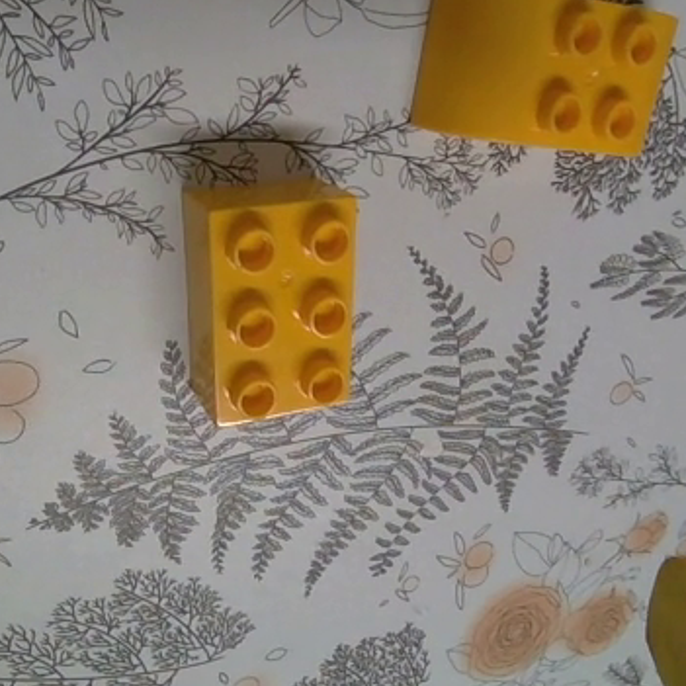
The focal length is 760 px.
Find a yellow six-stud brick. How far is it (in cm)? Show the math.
Position in the image: (272, 301)
Opposite edges: (188, 306), (353, 298)
Size in the image = sqrt((353 - 188)^2 + (306 - 298)^2) = 165 px
True size: about 3.5 cm
Depth = focal length * true size / size in the image = 760 * 3.5 / 165 = 16.1 cm
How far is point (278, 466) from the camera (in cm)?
19.6
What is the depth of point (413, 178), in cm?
18.0
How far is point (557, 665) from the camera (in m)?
0.28
